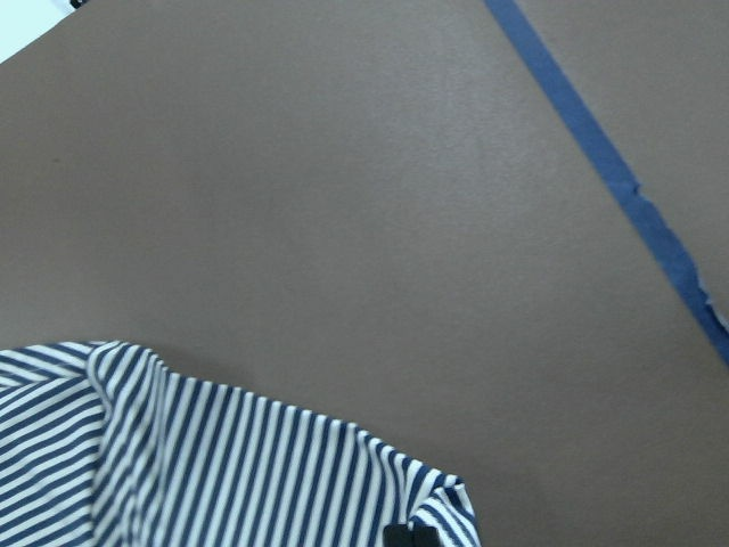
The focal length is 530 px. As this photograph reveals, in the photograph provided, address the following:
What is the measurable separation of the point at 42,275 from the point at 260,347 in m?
0.121

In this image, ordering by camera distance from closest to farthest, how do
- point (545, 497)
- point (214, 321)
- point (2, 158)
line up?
1. point (545, 497)
2. point (214, 321)
3. point (2, 158)

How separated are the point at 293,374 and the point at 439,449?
0.062m

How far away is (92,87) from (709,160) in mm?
277

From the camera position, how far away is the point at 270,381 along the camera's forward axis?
0.684ft

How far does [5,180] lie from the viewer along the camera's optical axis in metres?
0.270

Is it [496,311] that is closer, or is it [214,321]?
[496,311]

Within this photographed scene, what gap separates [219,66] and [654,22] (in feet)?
0.608

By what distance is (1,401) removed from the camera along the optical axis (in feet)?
0.772

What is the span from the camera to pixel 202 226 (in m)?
0.233

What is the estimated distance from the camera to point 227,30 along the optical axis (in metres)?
0.252

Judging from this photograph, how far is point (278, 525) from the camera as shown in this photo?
0.193 meters

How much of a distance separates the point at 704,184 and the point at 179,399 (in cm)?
21.0

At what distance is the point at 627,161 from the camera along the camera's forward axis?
0.190 m

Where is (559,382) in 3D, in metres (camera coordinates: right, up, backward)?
(0.066, -0.038, -0.180)

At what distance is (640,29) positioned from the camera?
0.199 m

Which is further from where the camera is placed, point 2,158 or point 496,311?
point 2,158

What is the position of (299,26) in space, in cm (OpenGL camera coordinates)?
(-3.1, 11.2, -24.1)

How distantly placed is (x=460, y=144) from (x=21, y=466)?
231 mm

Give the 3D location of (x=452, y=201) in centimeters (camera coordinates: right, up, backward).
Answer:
(3.4, 2.7, -20.4)

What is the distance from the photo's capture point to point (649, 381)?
17.3 centimetres

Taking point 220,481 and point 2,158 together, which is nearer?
point 220,481

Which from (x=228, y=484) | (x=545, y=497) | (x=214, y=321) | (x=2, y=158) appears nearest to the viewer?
(x=545, y=497)
